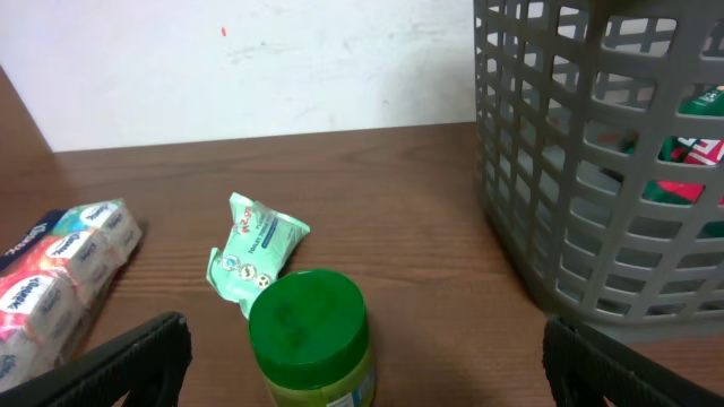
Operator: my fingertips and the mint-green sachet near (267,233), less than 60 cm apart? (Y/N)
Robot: Y
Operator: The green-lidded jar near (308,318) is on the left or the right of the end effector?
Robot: left
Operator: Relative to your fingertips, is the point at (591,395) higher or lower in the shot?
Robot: lower
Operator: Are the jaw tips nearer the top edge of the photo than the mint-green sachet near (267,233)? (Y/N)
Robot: N
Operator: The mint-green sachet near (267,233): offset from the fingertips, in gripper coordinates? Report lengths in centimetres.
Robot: left 8.9 cm / down 10.1 cm / forward 22.1 cm
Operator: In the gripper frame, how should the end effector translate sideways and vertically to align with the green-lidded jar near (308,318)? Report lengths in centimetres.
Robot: left 3.0 cm / down 7.4 cm
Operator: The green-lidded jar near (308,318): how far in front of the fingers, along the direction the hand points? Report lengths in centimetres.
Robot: 8.4 cm
